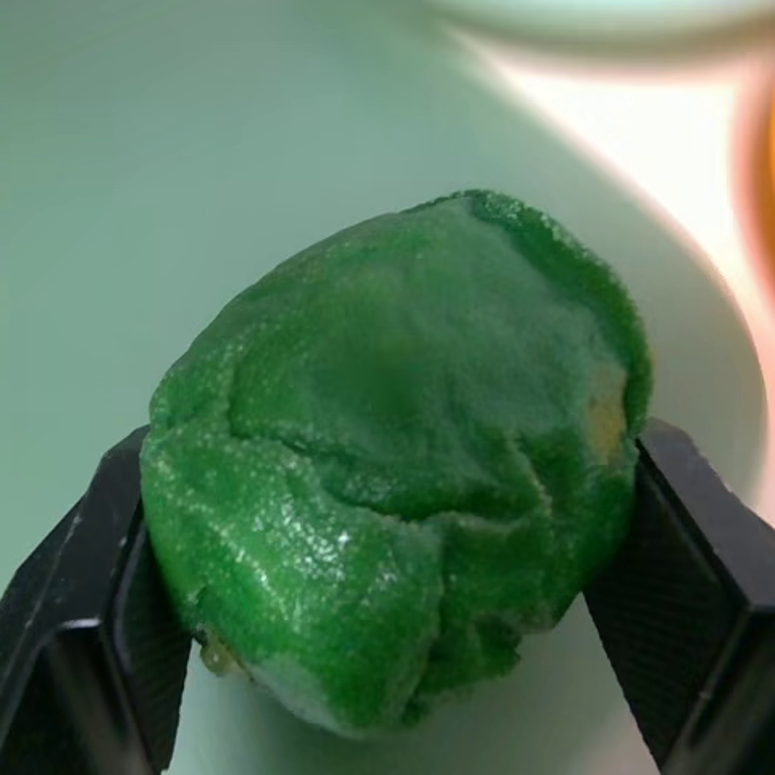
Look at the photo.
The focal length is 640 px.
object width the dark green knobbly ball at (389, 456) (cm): 6.1
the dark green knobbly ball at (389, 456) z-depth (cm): 5.9
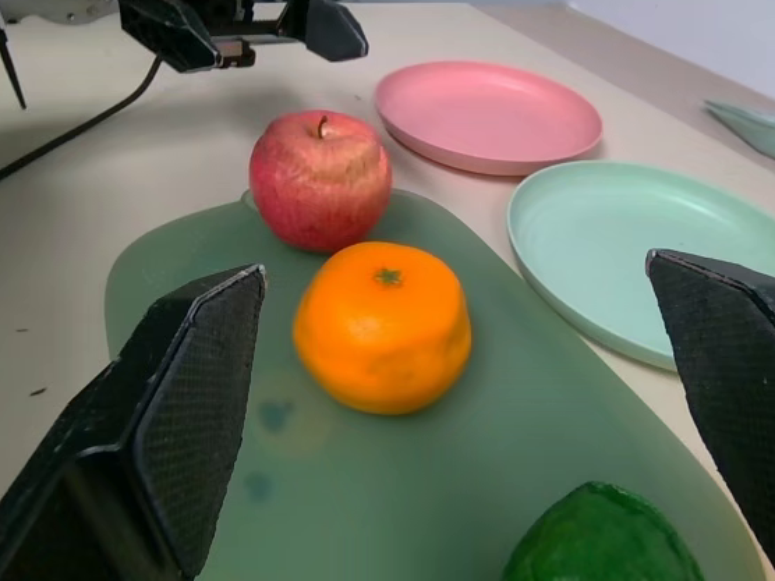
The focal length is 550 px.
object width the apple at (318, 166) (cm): 7.4
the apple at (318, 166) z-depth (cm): 27.3
